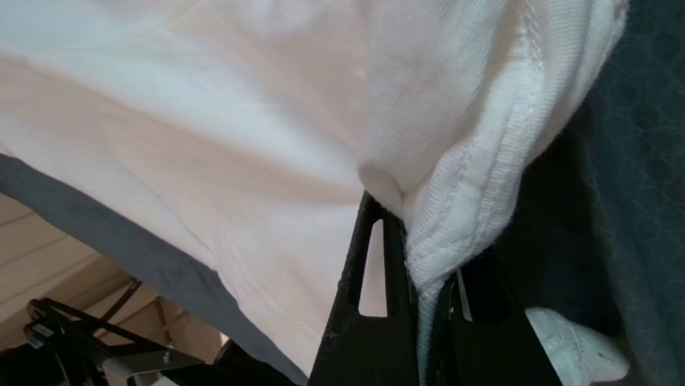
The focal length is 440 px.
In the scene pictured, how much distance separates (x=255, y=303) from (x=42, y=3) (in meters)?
0.196

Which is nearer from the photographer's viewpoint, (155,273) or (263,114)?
(263,114)

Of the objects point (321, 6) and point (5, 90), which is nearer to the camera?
point (321, 6)

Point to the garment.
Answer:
[467,176]

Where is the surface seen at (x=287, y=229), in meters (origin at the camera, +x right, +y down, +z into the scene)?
(-0.023, 0.016, 0.188)

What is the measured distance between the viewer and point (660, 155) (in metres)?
0.115

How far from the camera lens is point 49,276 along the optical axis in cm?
155.1

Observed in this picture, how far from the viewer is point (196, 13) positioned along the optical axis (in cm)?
18.8

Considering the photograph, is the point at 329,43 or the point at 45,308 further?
the point at 45,308

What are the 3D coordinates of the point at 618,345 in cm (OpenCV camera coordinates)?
(9.5, 5.2, 14.1)

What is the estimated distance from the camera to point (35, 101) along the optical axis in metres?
0.287

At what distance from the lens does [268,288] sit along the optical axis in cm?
20.2

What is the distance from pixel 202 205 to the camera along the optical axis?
0.222 metres

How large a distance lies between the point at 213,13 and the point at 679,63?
16.2 centimetres

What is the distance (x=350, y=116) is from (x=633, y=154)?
0.089 m

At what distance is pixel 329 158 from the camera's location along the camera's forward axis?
0.168 m

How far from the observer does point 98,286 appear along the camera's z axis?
171.5 cm

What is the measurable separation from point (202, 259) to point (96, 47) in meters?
0.118
